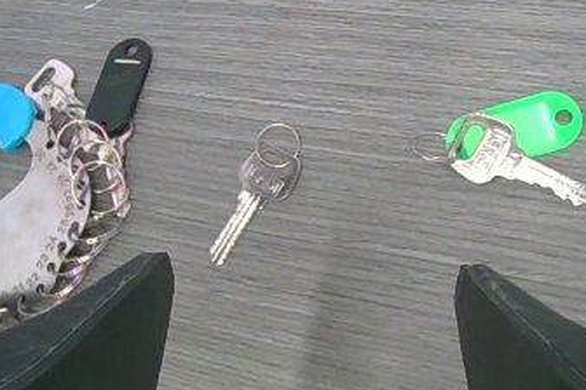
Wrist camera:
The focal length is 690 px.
To slide the plain silver key at [267, 183] until it touches the black tag at [112, 107], which way, right or left, must the plain silver key at [267, 183] be pushed as seen in the image?
left

If a sideways scanning beam hits the black tag at [112, 107] after the plain silver key at [267, 183], is it travelling toward the left or right?
left

If each object's y is its pixel distance from the top edge of the image, which is farther from zero, the plain silver key at [267, 183] or the black tag at [112, 107]?
the plain silver key

Would it be wrong to say the gripper is to the right of the green-headed key at [546, 119] in the wrist camera image?
yes

